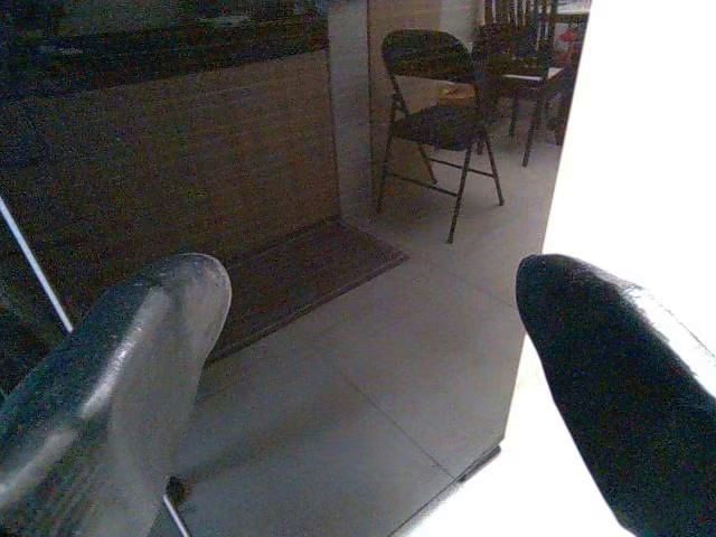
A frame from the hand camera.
Q: Could you estimate how far point <152, 360> is from the camera? A rough figure will do.
A: 7 cm
Q: Report the depth value at point <500, 449>. A rough figure will do.
A: 88 cm
Q: Next, the distance between point <163, 357> and point <171, 293>. A rough figure will do.
A: 1 cm
